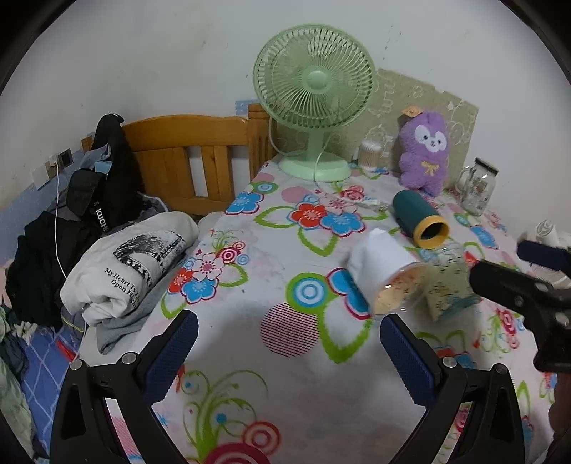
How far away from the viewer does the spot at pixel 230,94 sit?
around 19 in
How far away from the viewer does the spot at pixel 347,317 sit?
around 9 in
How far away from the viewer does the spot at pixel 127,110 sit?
around 21 in
